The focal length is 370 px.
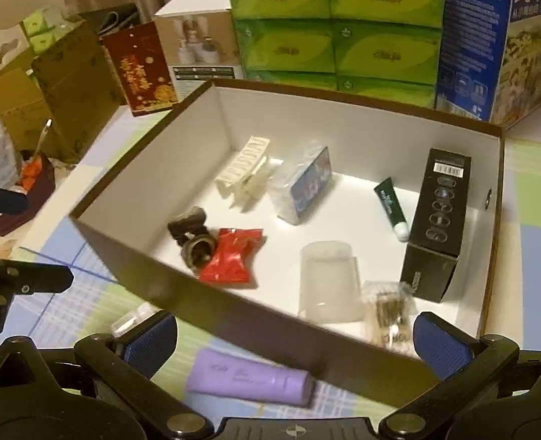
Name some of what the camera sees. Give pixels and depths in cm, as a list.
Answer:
- brown box (276, 330): 24.2 cm

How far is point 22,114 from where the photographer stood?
1.009 meters

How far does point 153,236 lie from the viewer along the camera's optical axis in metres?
0.421

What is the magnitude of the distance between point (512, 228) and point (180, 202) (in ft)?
1.299

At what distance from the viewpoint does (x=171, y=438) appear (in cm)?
5.4

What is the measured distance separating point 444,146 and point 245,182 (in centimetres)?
22.4

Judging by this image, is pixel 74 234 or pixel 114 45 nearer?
pixel 74 234

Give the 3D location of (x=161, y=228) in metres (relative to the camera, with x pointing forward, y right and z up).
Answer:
(0.431, -0.129, -0.010)

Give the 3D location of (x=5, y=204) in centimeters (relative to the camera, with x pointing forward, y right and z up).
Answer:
(23.3, -20.2, 1.2)

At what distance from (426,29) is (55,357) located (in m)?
0.455

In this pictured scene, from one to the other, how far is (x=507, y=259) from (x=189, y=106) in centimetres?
39.5

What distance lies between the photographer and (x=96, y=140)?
126.8 centimetres

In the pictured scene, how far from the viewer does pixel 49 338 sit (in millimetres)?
361

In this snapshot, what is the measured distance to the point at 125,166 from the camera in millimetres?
358

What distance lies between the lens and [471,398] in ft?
0.198

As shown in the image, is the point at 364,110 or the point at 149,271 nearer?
the point at 149,271

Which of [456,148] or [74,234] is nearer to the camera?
[456,148]

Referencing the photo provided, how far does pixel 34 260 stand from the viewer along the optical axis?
0.445 meters
